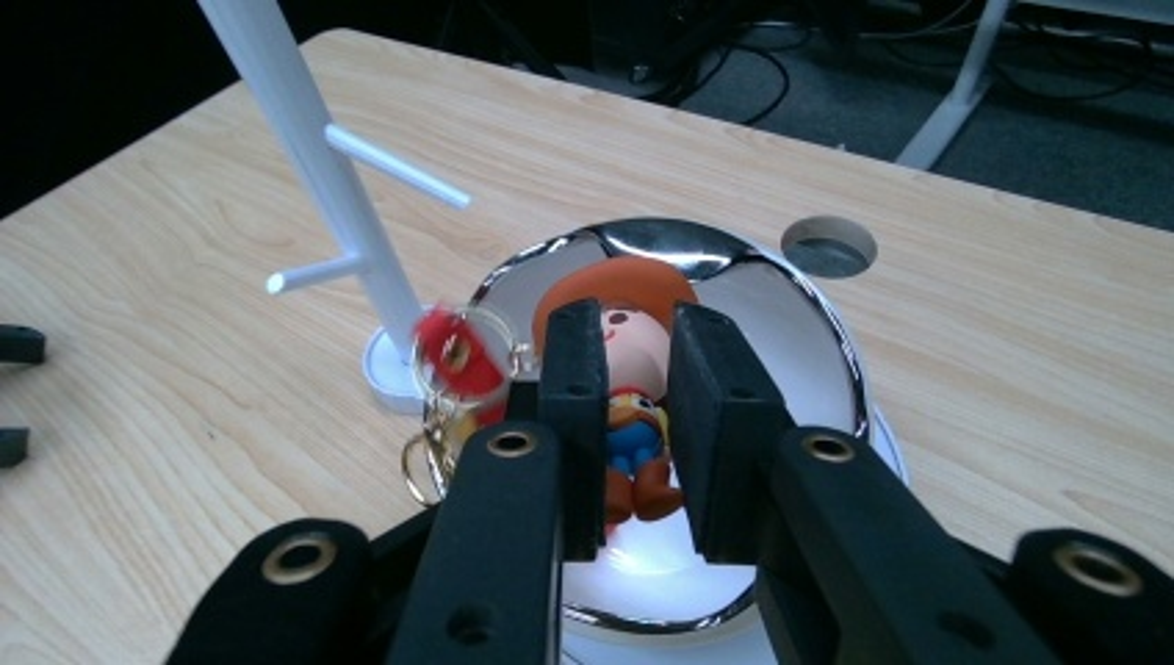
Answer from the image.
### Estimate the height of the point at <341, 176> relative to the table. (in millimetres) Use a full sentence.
Measured up from the table, the point at <341, 176> is at 121mm.

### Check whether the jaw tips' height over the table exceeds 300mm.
no

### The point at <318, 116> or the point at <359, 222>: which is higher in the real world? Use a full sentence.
The one that's higher is the point at <318, 116>.

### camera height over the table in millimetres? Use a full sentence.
The camera is 241mm above the table.

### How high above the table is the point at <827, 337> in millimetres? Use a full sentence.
Relative to the table, the height of the point at <827, 337> is 99mm.

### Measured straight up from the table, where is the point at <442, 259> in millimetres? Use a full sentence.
Measured up from the table, the point at <442, 259> is at 0mm.

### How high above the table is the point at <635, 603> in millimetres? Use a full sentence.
The point at <635, 603> is 69mm above the table.

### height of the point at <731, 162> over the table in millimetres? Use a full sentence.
Relative to the table, the height of the point at <731, 162> is 0mm.

